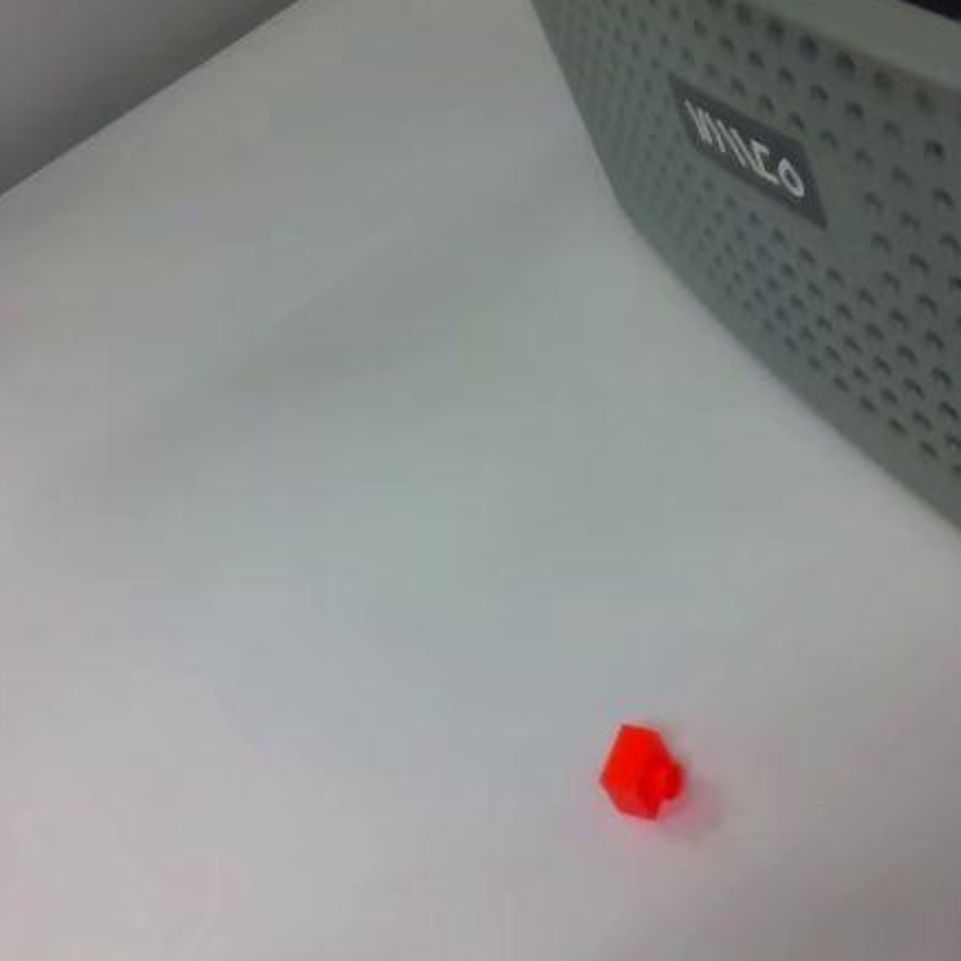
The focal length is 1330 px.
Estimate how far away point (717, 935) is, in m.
0.287
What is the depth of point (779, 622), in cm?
33.0
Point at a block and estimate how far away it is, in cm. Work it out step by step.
Pixel: (642, 770)
Opposite edges: (630, 813), (660, 738)
Span in the image = sqrt((660 - 630)**2 + (813 - 738)**2) = 81 px
Real span ~ 1.9 cm
Distance from the camera = focal length * real span / span in the image = 1330 * 1.9 / 81 = 31.2 cm
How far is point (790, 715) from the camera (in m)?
0.313
